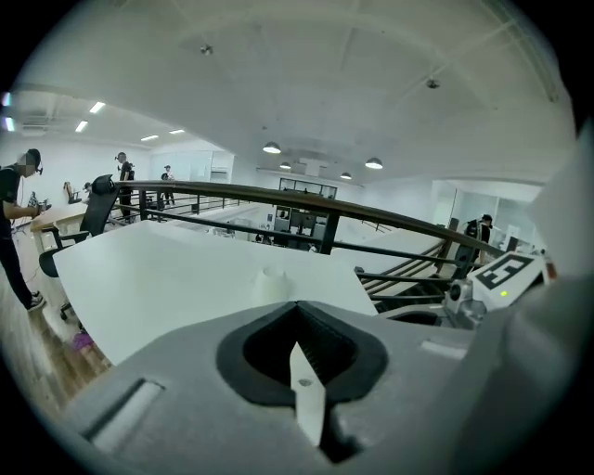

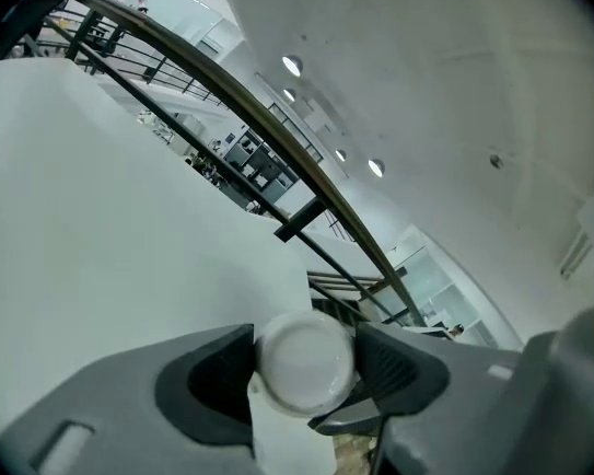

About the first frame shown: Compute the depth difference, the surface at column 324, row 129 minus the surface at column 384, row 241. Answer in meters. 1.27 metres.
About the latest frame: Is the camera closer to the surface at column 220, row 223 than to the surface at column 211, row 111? Yes.
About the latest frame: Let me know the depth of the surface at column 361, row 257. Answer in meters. 3.11 metres.
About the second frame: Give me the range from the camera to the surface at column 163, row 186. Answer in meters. 0.29 metres.
